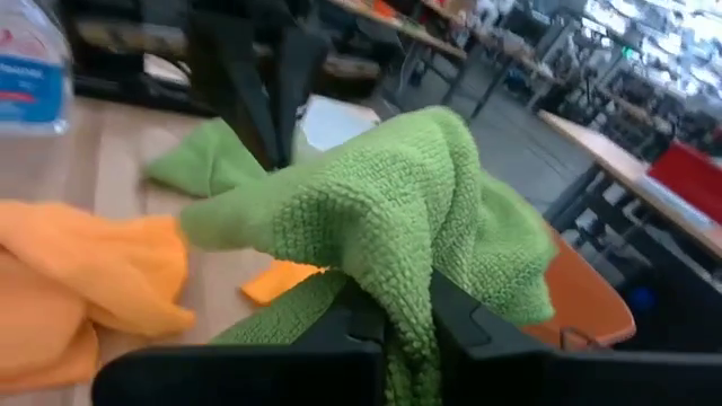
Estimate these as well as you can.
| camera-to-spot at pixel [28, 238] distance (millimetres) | 230 |
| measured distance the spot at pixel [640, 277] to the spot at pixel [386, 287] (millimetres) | 2815 |
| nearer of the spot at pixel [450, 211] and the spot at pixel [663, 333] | spot at pixel [450, 211] |
